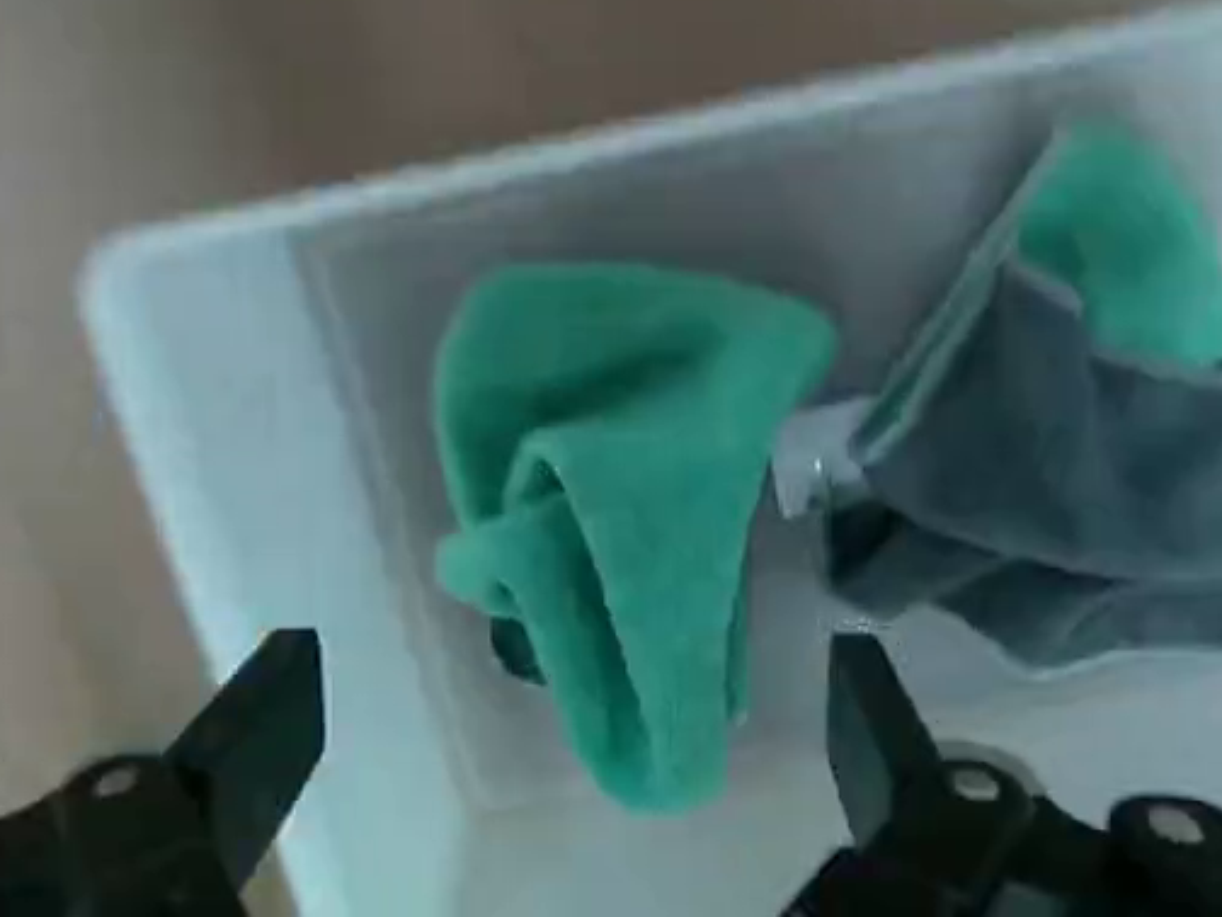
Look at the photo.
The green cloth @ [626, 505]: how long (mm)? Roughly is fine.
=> Best guess, 123 mm.
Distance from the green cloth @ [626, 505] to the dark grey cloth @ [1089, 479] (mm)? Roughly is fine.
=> ~130 mm
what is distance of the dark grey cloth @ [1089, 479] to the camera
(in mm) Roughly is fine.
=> 261 mm, roughly.
